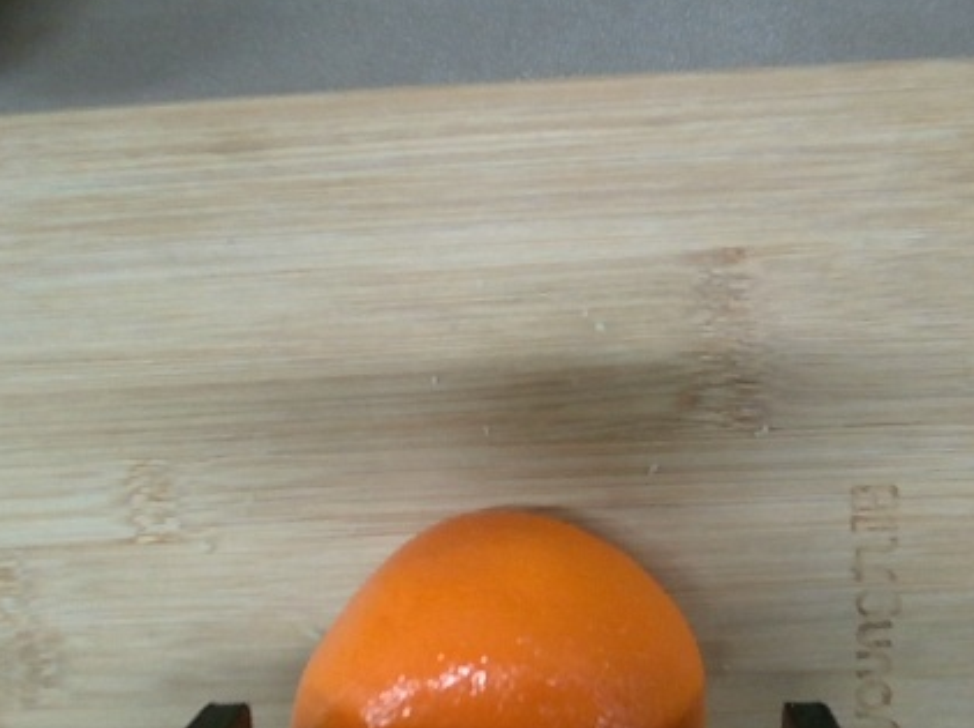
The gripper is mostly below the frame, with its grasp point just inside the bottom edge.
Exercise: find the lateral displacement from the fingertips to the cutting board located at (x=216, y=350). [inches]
left: 2.5
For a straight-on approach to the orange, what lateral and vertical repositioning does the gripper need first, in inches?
left: 0.1; up: 0.5
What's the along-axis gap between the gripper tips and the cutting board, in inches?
1.0
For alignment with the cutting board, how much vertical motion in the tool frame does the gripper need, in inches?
up: 2.6
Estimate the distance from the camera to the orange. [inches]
5.5
